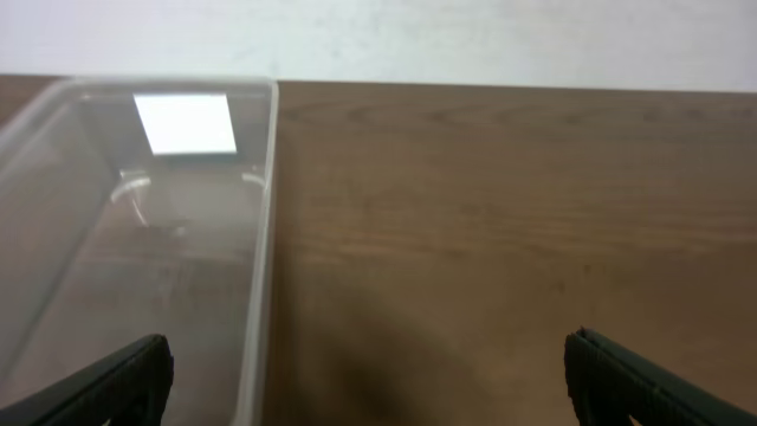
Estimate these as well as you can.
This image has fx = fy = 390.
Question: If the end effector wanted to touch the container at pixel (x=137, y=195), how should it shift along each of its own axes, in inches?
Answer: Left: 9.3 in; down: 3.0 in; forward: 10.6 in

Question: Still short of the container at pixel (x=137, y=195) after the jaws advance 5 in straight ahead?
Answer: Yes

